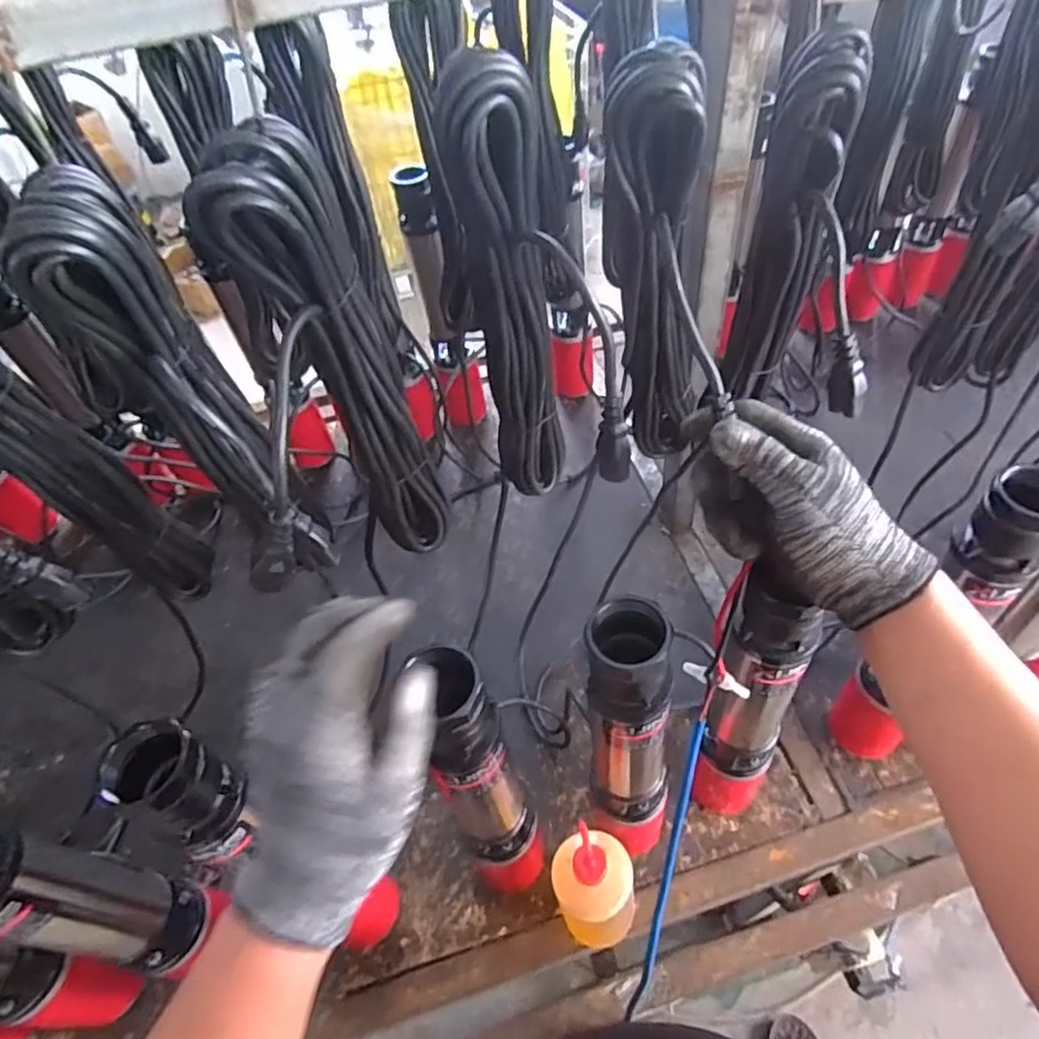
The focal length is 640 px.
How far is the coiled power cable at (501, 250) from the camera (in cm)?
45.8
